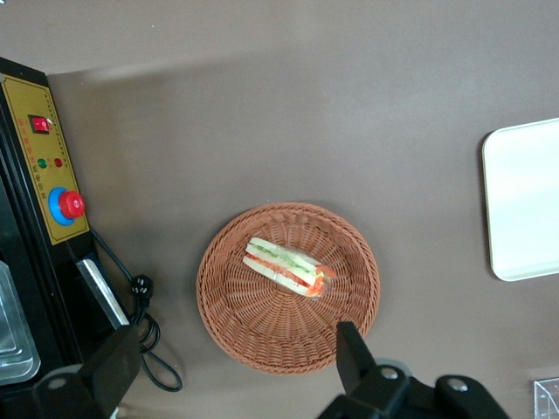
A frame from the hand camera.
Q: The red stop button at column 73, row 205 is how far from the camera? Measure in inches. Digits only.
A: 19.8
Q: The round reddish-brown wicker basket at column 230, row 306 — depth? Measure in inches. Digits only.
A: 23.2
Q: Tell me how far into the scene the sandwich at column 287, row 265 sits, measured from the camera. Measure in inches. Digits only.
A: 19.4
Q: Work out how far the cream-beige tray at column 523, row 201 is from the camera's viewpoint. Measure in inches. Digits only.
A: 22.7
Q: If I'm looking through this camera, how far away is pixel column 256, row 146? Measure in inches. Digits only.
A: 21.9
